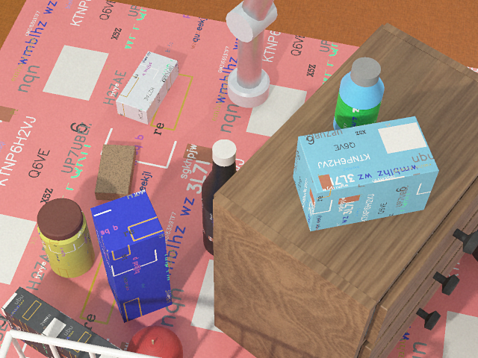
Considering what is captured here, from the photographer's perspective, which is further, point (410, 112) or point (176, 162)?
point (176, 162)

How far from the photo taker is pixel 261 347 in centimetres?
109.7

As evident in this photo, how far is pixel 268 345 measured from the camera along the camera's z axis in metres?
1.07

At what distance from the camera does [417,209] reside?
2.903 feet

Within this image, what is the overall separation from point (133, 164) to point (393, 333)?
493 millimetres

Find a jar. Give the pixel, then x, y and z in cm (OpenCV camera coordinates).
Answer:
(66,237), at (-22.8, 7.7, 110.4)

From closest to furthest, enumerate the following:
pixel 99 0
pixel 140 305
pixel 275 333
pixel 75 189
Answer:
pixel 275 333, pixel 140 305, pixel 75 189, pixel 99 0

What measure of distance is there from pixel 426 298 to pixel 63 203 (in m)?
0.50

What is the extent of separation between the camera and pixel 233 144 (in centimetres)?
105.0

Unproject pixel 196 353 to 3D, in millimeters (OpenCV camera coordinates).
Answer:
(-58, 237, 1139)

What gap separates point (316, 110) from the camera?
0.96m

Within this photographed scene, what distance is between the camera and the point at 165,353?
107.0cm

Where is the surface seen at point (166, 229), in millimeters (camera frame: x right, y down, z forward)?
(-108, 75, 1246)

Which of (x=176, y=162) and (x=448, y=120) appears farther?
(x=176, y=162)

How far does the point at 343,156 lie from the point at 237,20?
1.504ft

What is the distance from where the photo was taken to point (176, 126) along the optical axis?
1.35 meters

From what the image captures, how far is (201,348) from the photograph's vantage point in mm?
1143

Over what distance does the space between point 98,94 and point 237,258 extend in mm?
544
